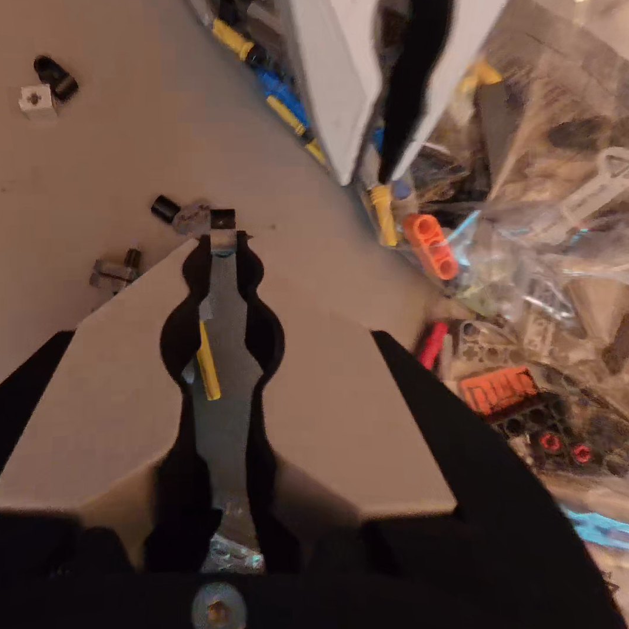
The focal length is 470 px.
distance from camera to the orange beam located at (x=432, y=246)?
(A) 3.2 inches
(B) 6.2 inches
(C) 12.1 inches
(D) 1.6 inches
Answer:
B
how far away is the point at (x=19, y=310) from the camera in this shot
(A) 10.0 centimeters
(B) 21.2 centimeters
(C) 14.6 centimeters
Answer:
C
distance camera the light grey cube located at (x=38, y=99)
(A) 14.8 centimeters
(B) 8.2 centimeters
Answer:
A
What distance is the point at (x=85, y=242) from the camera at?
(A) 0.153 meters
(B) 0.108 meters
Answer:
A
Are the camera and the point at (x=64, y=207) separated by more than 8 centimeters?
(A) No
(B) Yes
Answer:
B
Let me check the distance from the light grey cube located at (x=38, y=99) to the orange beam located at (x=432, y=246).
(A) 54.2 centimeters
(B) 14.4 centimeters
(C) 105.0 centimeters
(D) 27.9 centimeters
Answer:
B
